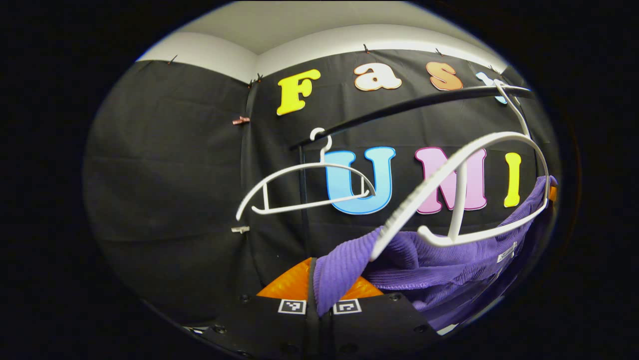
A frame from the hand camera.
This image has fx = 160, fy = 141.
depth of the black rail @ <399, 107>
approximately 7.3 inches
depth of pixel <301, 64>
approximately 30.2 inches
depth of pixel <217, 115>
approximately 28.5 inches
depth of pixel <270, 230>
approximately 32.1 inches
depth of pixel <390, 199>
approximately 22.5 inches
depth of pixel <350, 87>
approximately 25.1 inches
